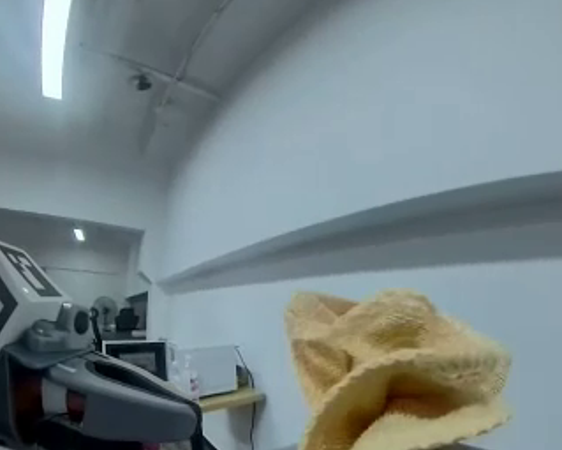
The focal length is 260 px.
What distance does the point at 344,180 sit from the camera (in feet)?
2.797

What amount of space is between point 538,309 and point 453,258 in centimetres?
26.5

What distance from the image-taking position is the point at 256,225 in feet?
4.194

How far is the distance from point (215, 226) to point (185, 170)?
136.7 centimetres

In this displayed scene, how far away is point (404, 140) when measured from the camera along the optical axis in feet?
2.282

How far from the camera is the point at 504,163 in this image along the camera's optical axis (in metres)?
0.445

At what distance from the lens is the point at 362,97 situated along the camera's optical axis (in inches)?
35.52

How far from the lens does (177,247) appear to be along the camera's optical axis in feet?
8.207

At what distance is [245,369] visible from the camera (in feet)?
4.467

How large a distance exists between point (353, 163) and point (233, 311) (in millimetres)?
1190

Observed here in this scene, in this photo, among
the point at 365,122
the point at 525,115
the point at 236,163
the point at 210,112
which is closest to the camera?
the point at 525,115

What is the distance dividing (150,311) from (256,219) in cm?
257.7

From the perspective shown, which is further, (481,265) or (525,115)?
(481,265)

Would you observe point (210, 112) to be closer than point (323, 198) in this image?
No

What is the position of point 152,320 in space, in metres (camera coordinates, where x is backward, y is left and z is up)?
(-3.143, 1.590, -1.030)

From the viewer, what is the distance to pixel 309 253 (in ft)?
3.749

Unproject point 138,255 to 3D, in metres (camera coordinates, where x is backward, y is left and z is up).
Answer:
(-3.670, 1.918, -0.315)

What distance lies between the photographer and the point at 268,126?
4.760 ft

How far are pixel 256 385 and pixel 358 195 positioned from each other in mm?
1115

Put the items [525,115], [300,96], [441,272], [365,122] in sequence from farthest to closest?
[300,96]
[365,122]
[441,272]
[525,115]

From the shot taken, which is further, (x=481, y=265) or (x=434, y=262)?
(x=434, y=262)

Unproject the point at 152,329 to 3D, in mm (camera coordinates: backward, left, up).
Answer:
(-3112, 1597, -1127)

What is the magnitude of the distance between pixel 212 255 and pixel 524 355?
162.4cm
